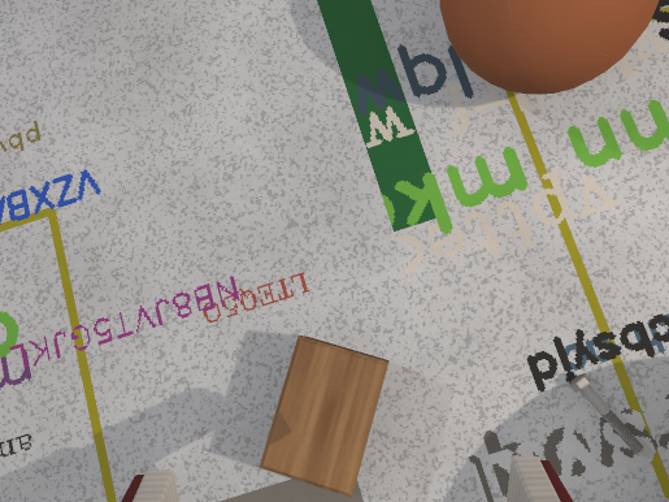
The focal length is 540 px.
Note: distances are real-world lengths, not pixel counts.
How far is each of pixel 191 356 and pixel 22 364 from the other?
0.066 metres

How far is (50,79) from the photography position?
23.1 centimetres

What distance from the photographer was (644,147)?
19.9 centimetres

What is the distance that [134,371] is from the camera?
20.6cm

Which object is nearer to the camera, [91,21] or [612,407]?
[612,407]

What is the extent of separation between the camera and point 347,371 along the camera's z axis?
0.578 ft

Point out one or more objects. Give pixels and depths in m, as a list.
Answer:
- bolt (605, 411): 0.180 m
- ball (548, 7): 0.150 m
- block (325, 415): 0.175 m

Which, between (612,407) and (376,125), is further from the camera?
(376,125)

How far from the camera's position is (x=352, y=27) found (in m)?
0.220

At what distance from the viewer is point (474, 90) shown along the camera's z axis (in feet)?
0.689

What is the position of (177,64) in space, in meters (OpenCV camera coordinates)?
(-0.065, -0.078, 0.226)

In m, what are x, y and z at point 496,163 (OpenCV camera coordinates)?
(0.062, -0.034, 0.204)

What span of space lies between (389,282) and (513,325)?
4.8 cm

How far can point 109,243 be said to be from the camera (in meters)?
0.216

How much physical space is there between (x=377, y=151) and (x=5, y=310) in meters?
0.158

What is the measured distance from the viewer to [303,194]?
21.1 centimetres
